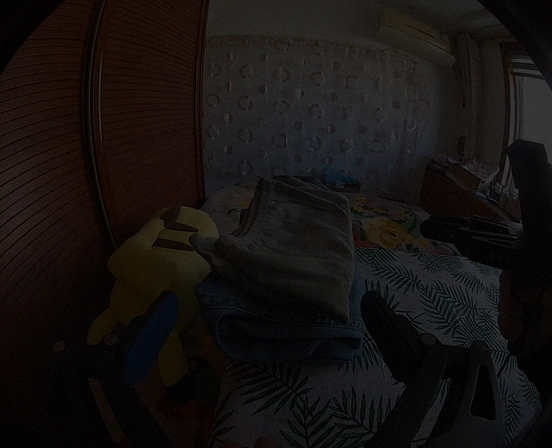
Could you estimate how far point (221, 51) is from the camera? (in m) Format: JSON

{"value_m": 1.472}

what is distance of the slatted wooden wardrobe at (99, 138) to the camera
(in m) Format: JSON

{"value_m": 0.382}

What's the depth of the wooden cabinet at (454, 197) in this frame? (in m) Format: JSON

{"value_m": 1.376}

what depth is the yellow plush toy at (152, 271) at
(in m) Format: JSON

{"value_m": 0.364}

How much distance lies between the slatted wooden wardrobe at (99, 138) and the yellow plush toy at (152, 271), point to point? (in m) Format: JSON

{"value_m": 0.376}

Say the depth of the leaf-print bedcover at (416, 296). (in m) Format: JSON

{"value_m": 0.291}

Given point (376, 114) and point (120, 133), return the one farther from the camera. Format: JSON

{"value": "point (376, 114)"}

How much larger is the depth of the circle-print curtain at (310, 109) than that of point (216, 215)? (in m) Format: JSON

{"value_m": 0.800}

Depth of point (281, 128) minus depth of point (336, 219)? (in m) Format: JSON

{"value_m": 1.523}

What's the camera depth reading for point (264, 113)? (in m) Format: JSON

{"value_m": 1.743}

